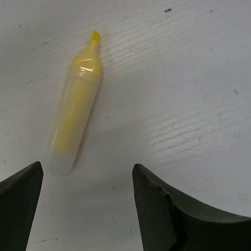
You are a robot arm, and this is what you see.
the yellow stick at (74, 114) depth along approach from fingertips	4 centimetres
